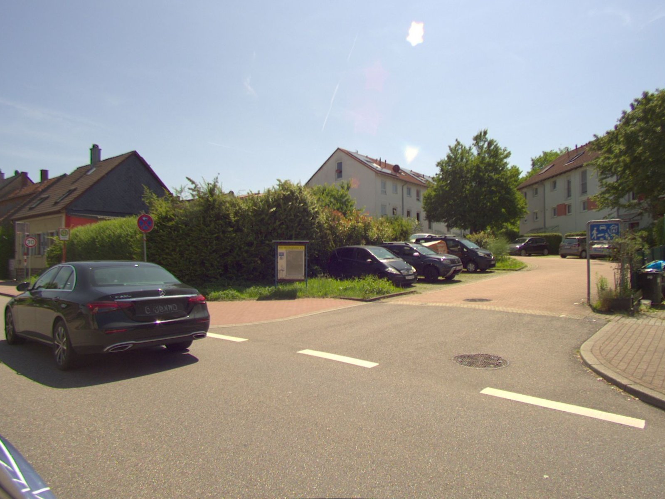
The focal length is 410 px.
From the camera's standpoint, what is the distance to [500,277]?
18.5 m

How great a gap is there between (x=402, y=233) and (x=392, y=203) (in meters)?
25.8

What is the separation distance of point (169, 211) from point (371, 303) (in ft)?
26.6

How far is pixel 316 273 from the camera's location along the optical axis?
1733cm

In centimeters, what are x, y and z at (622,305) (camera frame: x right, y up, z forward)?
(656, -123, 933)

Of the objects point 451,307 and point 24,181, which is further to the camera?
point 24,181

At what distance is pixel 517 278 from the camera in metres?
17.8

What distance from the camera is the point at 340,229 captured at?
1865 centimetres

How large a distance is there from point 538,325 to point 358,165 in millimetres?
40487

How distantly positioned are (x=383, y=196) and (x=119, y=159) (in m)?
26.6

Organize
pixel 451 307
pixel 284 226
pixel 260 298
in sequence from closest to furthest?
pixel 451 307 < pixel 260 298 < pixel 284 226

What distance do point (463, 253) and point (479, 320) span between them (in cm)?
1346

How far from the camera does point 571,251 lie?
29.8 m

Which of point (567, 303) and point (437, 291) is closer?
point (567, 303)

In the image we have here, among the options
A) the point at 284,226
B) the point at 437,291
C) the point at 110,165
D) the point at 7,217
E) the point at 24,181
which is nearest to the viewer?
the point at 437,291

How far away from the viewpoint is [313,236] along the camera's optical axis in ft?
55.1

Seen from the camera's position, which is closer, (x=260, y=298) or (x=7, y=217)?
(x=260, y=298)

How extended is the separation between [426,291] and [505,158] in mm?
31343

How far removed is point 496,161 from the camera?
41631 millimetres

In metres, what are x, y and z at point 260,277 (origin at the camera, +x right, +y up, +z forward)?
(-2.78, -1.04, 16.16)

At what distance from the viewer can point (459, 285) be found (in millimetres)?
16540

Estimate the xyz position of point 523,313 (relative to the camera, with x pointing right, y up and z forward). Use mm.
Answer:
(4244, -1379, 9186)

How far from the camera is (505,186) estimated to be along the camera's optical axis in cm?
4097
